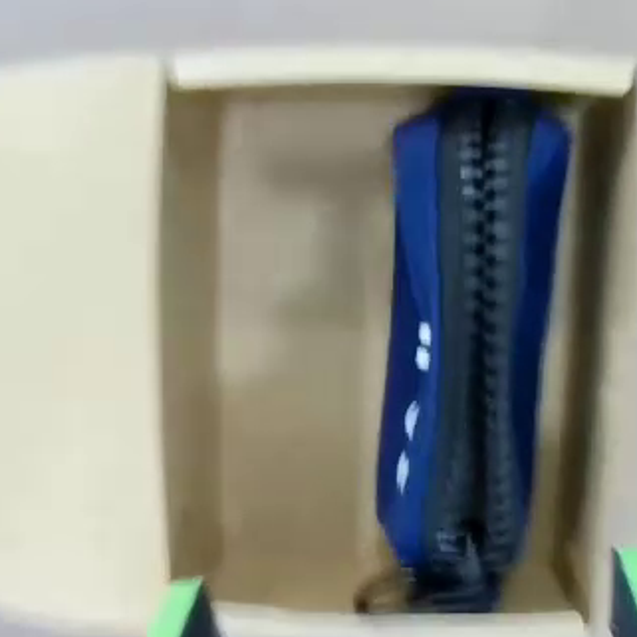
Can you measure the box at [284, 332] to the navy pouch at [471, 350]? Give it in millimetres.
123 millimetres.
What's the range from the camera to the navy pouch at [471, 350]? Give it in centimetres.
26.3 centimetres.
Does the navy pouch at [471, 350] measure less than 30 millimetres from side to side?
No.
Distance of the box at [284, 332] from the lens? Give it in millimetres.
353 millimetres.
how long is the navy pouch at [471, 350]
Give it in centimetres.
20.9 centimetres.
